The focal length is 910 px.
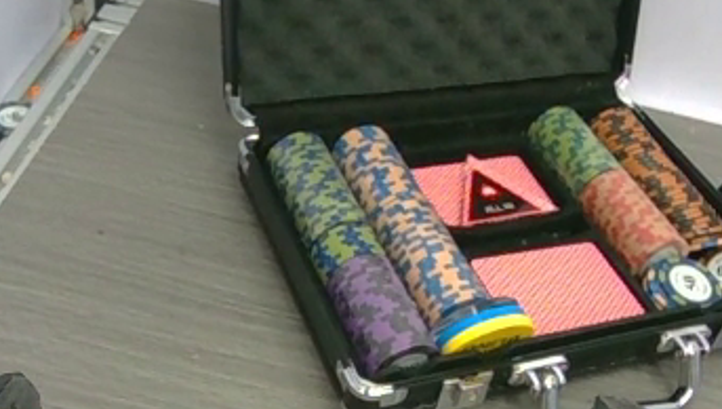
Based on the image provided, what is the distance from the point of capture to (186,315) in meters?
0.50

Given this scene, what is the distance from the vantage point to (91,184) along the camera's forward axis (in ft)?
1.85

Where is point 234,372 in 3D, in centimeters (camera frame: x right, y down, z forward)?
(-6.7, 8.9, 47.2)

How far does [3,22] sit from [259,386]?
359 mm

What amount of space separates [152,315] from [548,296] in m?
0.23

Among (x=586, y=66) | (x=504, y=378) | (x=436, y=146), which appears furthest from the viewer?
(x=586, y=66)

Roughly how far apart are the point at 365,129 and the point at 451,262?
4.78 inches

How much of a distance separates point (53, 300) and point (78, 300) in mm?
13

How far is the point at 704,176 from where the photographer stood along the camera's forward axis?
61.8 cm

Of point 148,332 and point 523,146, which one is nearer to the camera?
point 148,332

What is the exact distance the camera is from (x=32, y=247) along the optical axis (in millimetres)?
515

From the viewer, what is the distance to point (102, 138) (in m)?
0.60

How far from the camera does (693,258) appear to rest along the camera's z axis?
57.6cm

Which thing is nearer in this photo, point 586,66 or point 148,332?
point 148,332

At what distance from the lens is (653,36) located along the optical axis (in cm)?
73.0

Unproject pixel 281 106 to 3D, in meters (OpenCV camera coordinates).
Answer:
(-0.051, -0.060, 0.584)

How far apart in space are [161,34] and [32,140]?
150 millimetres

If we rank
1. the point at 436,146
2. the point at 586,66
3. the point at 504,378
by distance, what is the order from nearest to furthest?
the point at 504,378 < the point at 436,146 < the point at 586,66

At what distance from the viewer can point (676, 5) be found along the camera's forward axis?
0.71 m

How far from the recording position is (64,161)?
576mm

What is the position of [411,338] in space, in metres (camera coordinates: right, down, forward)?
(0.025, 0.067, 0.448)

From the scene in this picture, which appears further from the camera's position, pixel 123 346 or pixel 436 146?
pixel 436 146

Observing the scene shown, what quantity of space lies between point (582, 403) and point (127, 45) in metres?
0.42
